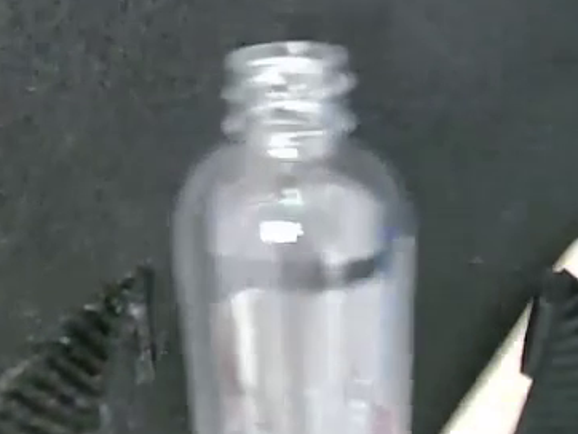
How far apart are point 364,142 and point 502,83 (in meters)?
0.03

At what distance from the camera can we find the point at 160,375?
157 millimetres

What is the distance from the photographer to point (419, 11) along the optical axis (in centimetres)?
13.8

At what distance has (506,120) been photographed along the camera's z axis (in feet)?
0.50

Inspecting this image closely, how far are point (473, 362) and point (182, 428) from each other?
69 mm

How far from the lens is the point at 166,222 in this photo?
0.14 m

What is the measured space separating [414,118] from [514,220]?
34 millimetres

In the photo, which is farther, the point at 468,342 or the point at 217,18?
the point at 468,342

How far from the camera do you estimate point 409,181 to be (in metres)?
0.15

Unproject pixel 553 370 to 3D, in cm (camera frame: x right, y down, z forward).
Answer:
(3.6, 2.1, 10.4)

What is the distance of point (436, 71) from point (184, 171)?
5.3cm

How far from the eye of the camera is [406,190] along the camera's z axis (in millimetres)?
153

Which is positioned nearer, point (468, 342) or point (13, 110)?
point (13, 110)

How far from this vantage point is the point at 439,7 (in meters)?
0.14

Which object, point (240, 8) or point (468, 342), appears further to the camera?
point (468, 342)

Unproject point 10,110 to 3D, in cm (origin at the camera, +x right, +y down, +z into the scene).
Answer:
(-5.1, -1.9, 13.0)

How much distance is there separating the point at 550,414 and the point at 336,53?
7.4 cm

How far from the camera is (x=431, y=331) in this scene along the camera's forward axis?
0.553 feet

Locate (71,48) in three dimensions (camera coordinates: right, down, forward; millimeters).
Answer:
(-39, -30, 127)

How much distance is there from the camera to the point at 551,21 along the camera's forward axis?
0.474 feet
